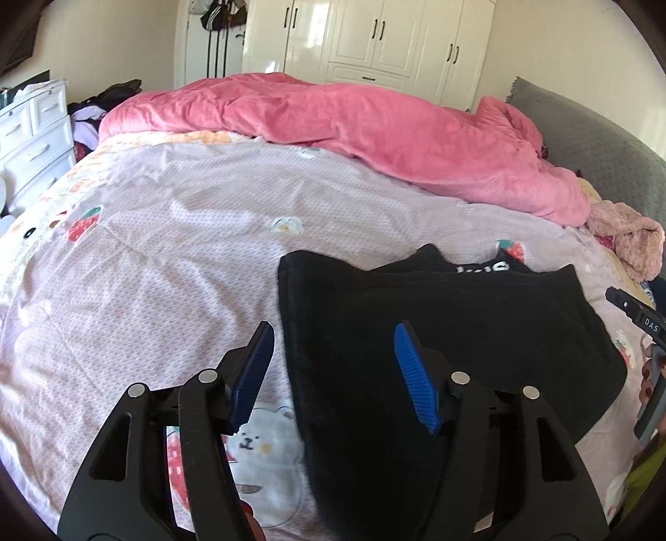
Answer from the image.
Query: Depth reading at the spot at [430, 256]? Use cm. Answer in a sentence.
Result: The scene depth at the spot at [430, 256] is 25.0 cm.
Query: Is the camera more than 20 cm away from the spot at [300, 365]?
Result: No.
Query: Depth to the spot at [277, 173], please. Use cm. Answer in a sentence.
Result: The distance between the lens and the spot at [277, 173] is 33.0 cm.
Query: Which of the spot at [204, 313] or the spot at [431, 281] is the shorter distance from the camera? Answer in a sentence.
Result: Of the spot at [204, 313] and the spot at [431, 281], the camera is closer to the spot at [204, 313].
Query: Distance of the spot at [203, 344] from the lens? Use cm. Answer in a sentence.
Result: The depth of the spot at [203, 344] is 16.0 cm.
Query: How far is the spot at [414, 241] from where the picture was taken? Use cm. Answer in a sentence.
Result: From the viewpoint of this photo, the spot at [414, 241] is 28.8 cm away.
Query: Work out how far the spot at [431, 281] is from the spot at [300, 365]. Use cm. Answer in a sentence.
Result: Between the spot at [431, 281] and the spot at [300, 365], the distance is 14.1 cm.
